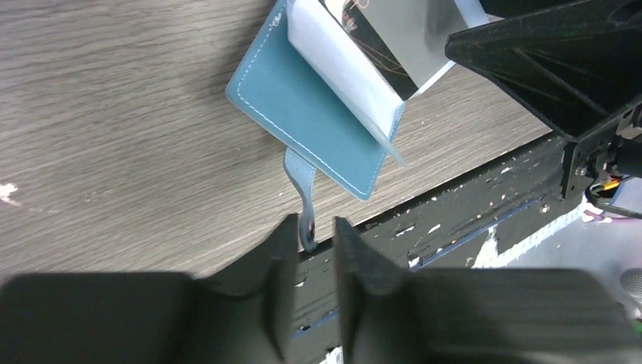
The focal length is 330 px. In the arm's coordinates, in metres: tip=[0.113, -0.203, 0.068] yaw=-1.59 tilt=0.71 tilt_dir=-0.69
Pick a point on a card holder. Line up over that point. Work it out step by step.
Card holder: at (277, 90)
Where the gripper would land: (269, 185)
Offset right in the picture ≈ -0.002 m
Offset up in the picture ≈ 0.056 m
Picture right, in the arm's axes = (cos(yaw), sin(yaw)) = (cos(-1.59), sin(-1.59)) = (-0.019, -1.000)
Picture up, in the arm's axes = (-sin(yaw), cos(yaw)) = (1.000, -0.019)
Move = offset right × picture right + offset up × picture up = -0.002 × (-0.019, -1.000) + 0.056 × (1.000, -0.019) = (0.056, 0.001) m
Target = tip + move = (0.113, -0.203) + (0.056, 0.001) = (0.169, -0.202) m
Length of the move = √(0.056² + 0.001²) = 0.056 m
Lined up before the move (within 0.02 m)? 0.056 ≥ 0.02, so no
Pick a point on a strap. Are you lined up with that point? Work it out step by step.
Strap: at (300, 170)
Where the gripper would land: (269, 185)
Offset right in the picture ≈ 0.007 m
Offset up in the picture ≈ 0.016 m
Picture right, in the arm's axes = (cos(yaw), sin(yaw)) = (cos(-1.59), sin(-1.59)) = (-0.019, -1.000)
Picture up, in the arm's axes = (-sin(yaw), cos(yaw)) = (1.000, -0.019)
Move = offset right × picture right + offset up × picture up = 0.007 × (-0.019, -1.000) + 0.016 × (1.000, -0.019) = (0.016, -0.007) m
Target = tip + move = (0.113, -0.203) + (0.016, -0.007) = (0.129, -0.210) m
Length of the move = √(0.016² + (-0.007)²) = 0.017 m
Lined up (within 0.02 m)? 0.017 < 0.02, so yes
